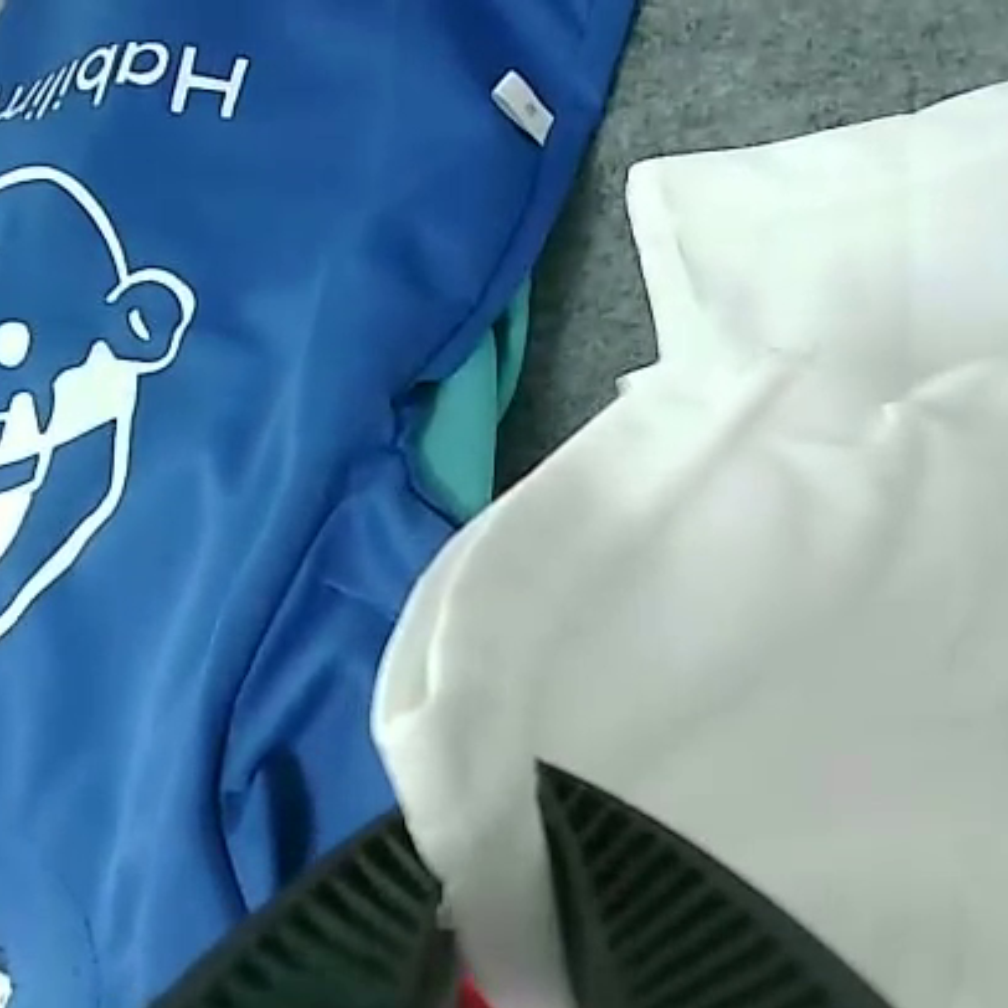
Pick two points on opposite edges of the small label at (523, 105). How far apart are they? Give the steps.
Actual span ≈ 1.8 cm
Opposite edges: (499, 81), (550, 132)
Apparent span = √((550 − 499)² + (132 − 81)²) = 72 px
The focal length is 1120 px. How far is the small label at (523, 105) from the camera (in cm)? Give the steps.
Distance = focal length × actual span ÷ apparent span = 1120 × 1.8 ÷ 72 = 28.0 cm
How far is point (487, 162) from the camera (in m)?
0.26
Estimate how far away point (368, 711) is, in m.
0.22
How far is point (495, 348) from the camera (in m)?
0.26
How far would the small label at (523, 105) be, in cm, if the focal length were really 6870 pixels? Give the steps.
Distance = focal length × actual span ÷ apparent span = 6870 × 1.8 ÷ 72 = 171.8 cm
